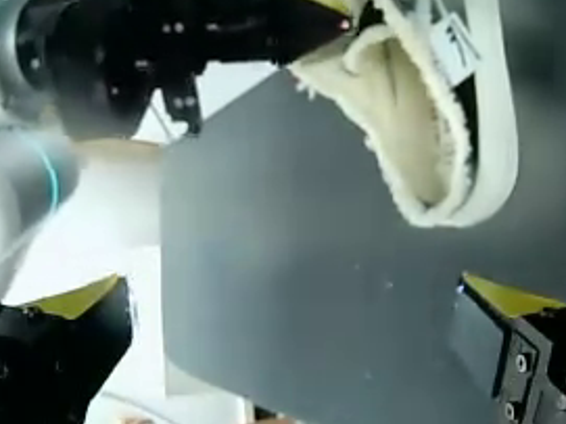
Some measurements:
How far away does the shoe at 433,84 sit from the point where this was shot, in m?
0.206 m
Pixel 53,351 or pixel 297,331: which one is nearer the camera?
pixel 53,351
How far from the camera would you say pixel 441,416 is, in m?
0.270 m
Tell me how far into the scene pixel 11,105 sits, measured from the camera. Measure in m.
0.220 m
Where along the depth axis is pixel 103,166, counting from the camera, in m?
1.520 m
